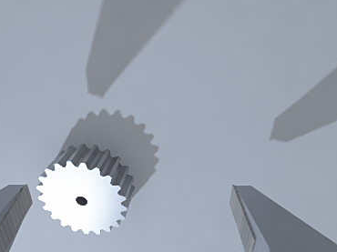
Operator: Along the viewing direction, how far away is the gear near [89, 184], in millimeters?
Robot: About 122 millimeters.
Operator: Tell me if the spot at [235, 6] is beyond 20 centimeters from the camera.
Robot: No.
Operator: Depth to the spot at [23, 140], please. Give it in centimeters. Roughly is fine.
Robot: About 14 centimeters.
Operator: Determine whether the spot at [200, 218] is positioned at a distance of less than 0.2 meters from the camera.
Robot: Yes.
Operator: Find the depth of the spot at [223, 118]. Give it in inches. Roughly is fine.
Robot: About 5 inches.
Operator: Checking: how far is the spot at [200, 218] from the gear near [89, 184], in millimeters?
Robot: About 62 millimeters.
